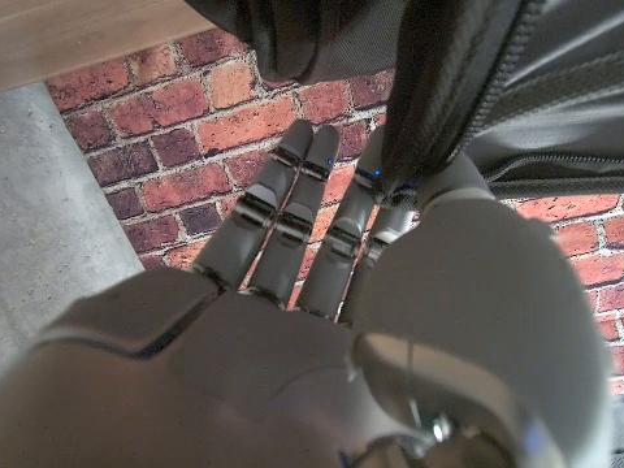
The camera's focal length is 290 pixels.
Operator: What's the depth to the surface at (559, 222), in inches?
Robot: 20.2 inches.
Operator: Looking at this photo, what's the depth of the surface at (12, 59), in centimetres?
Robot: 48.0 centimetres.
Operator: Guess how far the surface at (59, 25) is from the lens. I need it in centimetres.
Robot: 42.3 centimetres.
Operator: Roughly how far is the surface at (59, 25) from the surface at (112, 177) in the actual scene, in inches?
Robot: 10.7 inches.
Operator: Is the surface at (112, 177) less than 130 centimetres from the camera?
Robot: Yes.
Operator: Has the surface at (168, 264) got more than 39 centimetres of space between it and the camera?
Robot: Yes.
